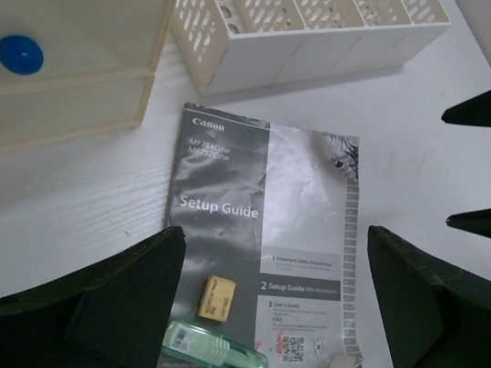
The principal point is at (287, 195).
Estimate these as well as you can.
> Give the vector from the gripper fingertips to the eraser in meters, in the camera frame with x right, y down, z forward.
(-0.051, 0.069, 0.129)
